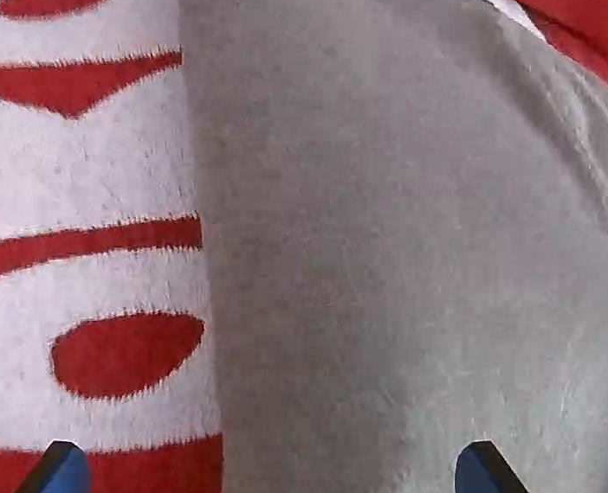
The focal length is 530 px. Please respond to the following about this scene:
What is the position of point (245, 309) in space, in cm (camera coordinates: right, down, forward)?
(-1.5, 1.6, 13.3)

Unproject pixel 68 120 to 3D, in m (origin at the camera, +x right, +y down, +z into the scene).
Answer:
(-0.074, -0.042, 0.155)

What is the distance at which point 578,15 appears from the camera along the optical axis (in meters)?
0.27

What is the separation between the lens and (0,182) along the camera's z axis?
14.1 centimetres

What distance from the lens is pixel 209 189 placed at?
14.1cm

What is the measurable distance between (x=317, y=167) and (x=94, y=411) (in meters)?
0.09

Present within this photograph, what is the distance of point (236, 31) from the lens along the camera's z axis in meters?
0.15

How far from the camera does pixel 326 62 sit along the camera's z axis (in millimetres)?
154

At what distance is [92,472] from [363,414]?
0.244 feet

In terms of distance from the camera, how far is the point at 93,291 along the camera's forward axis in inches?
5.57

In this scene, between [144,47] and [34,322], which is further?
[144,47]

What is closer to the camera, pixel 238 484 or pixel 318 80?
pixel 238 484

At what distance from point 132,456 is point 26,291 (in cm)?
5.5

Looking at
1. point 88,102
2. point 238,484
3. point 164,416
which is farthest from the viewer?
point 88,102

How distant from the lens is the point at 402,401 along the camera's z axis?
0.13 metres

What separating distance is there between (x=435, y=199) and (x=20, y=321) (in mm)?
124

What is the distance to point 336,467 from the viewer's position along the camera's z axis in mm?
120

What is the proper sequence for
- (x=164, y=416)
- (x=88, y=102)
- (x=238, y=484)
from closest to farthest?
(x=238, y=484), (x=164, y=416), (x=88, y=102)

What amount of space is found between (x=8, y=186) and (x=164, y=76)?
0.06m

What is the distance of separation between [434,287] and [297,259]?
0.04 meters

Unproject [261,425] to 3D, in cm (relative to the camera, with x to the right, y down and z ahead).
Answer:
(-1.0, 4.3, 12.4)

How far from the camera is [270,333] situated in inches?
5.14

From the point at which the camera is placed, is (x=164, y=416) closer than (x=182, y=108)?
Yes
